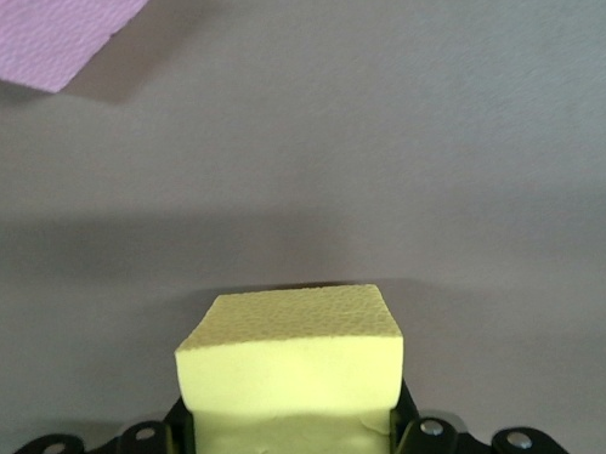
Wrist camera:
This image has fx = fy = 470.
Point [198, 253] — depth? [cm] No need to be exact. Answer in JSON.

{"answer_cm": 21}

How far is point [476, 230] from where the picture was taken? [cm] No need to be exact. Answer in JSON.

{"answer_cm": 20}

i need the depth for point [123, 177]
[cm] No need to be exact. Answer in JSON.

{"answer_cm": 21}

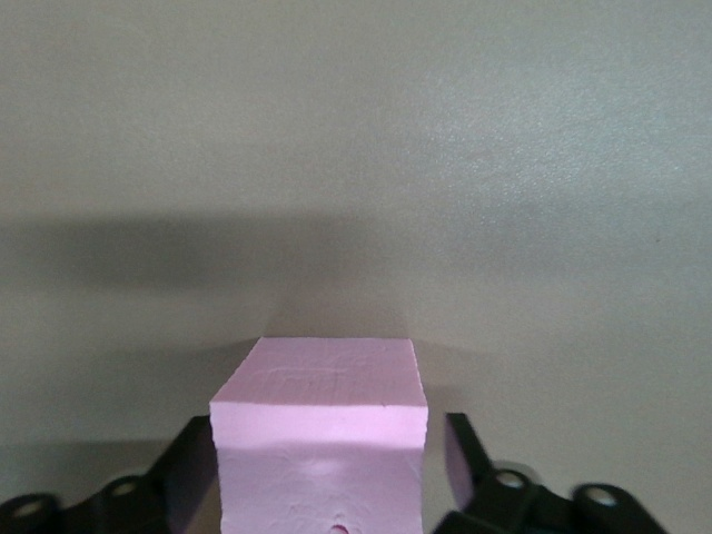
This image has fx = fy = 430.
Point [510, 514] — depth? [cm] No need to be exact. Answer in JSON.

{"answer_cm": 9}

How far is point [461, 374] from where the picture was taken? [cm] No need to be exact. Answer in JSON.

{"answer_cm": 18}

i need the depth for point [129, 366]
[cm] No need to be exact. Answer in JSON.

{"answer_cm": 18}

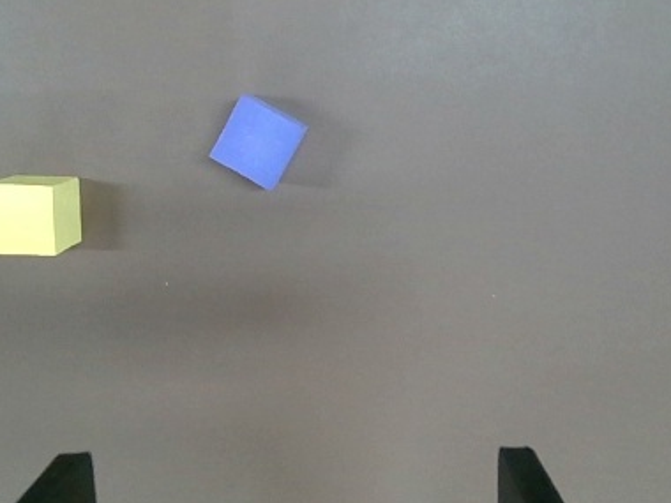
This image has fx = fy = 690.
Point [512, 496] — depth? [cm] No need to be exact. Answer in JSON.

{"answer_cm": 14}

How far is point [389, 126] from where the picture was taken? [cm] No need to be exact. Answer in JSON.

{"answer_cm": 62}

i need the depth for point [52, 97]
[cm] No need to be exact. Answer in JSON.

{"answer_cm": 62}

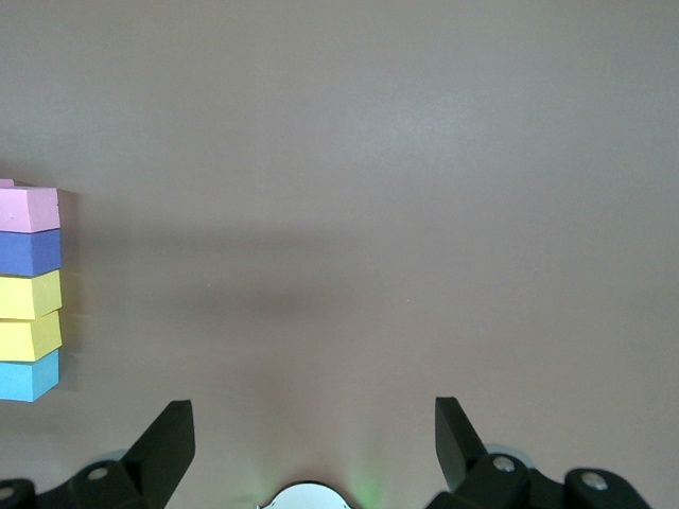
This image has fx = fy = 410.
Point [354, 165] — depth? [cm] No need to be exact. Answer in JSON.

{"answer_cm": 60}

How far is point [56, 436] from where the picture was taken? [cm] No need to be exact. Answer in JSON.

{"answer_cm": 70}

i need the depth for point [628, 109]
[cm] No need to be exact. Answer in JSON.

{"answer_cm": 58}

